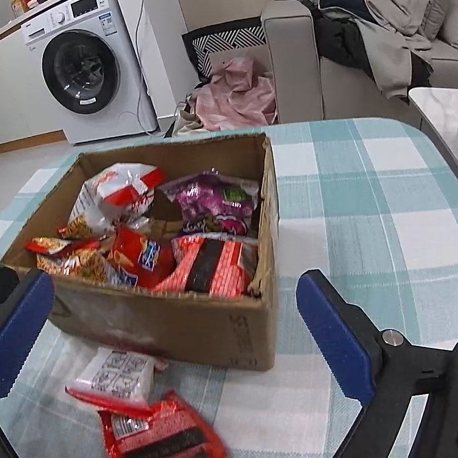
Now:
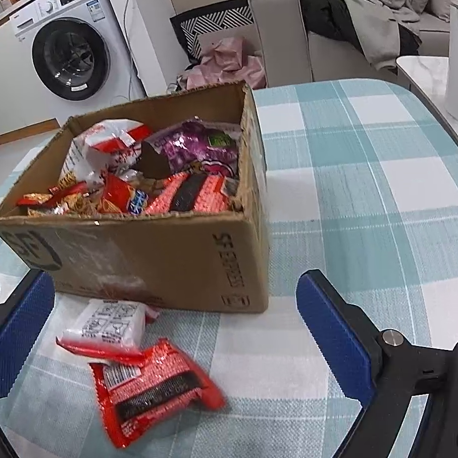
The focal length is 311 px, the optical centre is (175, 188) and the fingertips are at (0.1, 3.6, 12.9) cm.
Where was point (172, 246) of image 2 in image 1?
[187, 319]
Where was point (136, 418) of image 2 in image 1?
out of view
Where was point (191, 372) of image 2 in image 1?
[197, 427]
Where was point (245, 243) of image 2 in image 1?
[259, 323]
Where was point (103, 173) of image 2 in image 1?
[115, 222]
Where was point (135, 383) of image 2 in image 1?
[143, 435]
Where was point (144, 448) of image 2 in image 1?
out of view
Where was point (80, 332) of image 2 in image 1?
[89, 383]
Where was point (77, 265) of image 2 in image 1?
[87, 318]
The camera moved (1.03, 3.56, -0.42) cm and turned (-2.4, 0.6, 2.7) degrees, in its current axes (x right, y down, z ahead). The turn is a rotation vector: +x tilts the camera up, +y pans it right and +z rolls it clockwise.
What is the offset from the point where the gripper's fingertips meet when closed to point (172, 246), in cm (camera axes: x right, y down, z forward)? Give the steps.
In image 1: (187, 319)
Lens distortion: too large to triangulate
Estimated depth ≈ 18.0 cm
Right of the camera = (x − centre x) × depth / focal length = (172 − 175) × 18.0 / 311 = -0.2 cm
Down from the camera = (y − centre y) × depth / focal length = (246 − 188) × 18.0 / 311 = 3.4 cm
Offset = (right, down, depth) − fingertips = (-0.2, 3.4, 18.0) − (0.1, 3.6, 12.9) = (-0.3, -0.2, 5.1) cm
Between the fingers? no
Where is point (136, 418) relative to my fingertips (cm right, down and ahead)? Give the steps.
In image 1: out of view, so can't triangulate
Estimated depth ≈ 15.8 cm
Right of the camera ≈ -2.5 cm
Down from the camera ≈ 14.8 cm
Offset = (right, down, depth) − fingertips = (-2.5, 14.8, 15.8) − (0.1, 3.6, 12.9) = (-2.6, 11.2, 2.9) cm
Between the fingers? no
